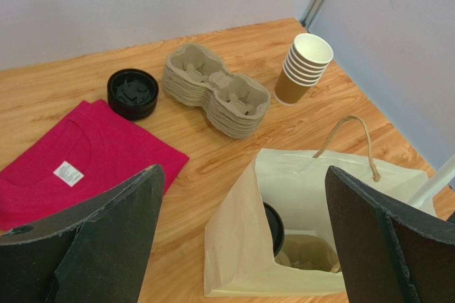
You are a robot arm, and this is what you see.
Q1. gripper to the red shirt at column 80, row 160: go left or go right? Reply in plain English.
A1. In the photo, the red shirt is found to the left of the gripper.

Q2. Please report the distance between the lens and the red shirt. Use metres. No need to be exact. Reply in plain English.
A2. The z-distance from the camera to the red shirt is 0.50 m.

